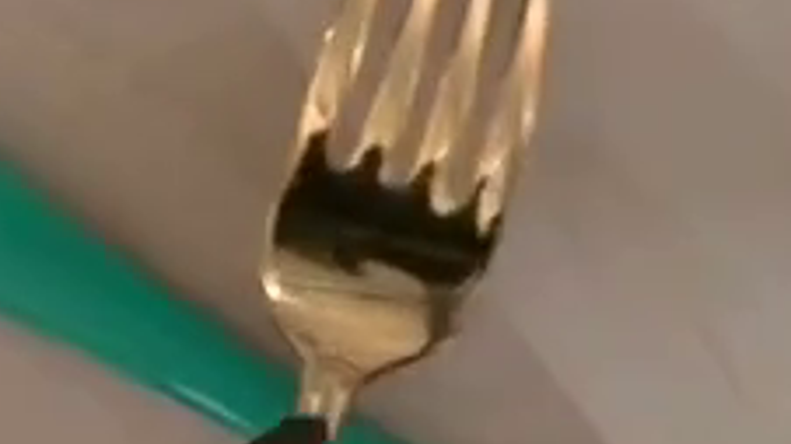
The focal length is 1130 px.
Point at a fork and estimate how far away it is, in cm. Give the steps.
Location: (397, 187)
Edges: (306, 103), (517, 168)
Apparent span = sqrt((517 - 306)**2 + (168 - 103)**2) = 221 px
Physical span ~ 2.5 cm
Distance from the camera = focal length * physical span / apparent span = 1130 * 2.5 / 221 = 12.8 cm
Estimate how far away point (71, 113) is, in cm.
13.7
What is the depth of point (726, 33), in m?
0.138
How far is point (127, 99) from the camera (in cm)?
13.7
